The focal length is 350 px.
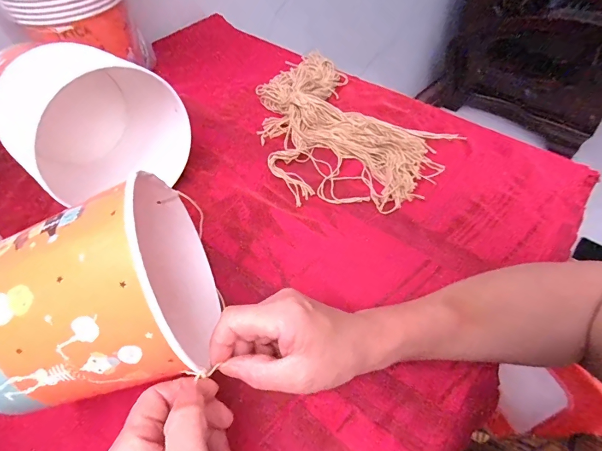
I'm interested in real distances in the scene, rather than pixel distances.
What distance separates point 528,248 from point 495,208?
0.199ft

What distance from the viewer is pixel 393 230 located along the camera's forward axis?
1.343ft

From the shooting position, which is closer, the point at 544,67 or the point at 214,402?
the point at 214,402

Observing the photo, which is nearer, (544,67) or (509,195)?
(509,195)

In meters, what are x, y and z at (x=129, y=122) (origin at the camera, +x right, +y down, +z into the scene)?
(-0.258, -0.155, 0.530)

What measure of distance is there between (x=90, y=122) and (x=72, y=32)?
0.452 ft

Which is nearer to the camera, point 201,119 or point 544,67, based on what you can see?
point 201,119

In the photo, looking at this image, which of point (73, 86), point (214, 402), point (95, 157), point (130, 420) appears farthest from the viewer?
point (95, 157)

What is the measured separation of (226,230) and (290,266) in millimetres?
90

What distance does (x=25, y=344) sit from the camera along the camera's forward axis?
215 millimetres

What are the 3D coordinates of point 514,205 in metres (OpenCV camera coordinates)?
(0.253, -0.023, 0.420)

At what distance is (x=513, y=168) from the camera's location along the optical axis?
45.8 cm

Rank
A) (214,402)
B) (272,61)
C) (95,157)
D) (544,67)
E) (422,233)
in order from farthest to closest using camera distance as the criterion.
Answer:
(544,67), (272,61), (95,157), (422,233), (214,402)

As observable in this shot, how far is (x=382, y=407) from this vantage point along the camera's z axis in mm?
293

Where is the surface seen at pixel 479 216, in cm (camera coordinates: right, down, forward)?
(21.0, -1.1, 41.6)

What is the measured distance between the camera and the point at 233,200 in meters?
0.449

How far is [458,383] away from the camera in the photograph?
11.63 inches

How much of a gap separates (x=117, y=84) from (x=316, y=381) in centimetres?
47.4

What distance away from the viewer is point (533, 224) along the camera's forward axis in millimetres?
400

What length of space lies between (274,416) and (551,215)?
37.0 cm

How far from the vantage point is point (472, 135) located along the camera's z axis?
0.508m

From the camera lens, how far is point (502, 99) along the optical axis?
5.889 ft

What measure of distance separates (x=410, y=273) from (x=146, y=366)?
0.265 metres
